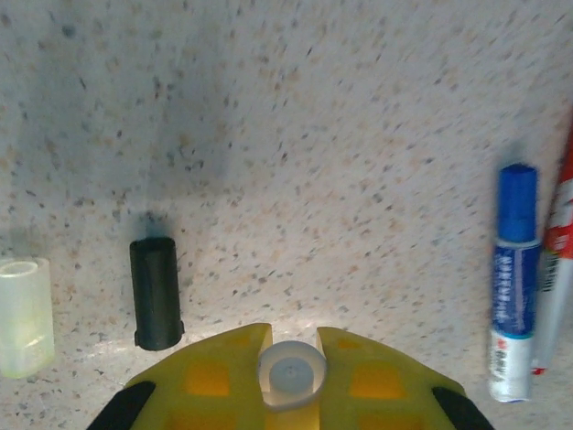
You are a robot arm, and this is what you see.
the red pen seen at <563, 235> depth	17.3cm.
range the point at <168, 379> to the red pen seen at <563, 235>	19.3cm.
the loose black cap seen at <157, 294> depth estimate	12.0cm.
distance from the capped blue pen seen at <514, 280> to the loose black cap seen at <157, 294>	15.8cm.
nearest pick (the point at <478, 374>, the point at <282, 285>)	The point at <282, 285>.
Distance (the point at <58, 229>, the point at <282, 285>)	8.4cm.
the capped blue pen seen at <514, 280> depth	16.7cm.
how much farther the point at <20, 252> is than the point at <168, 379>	5.1cm.
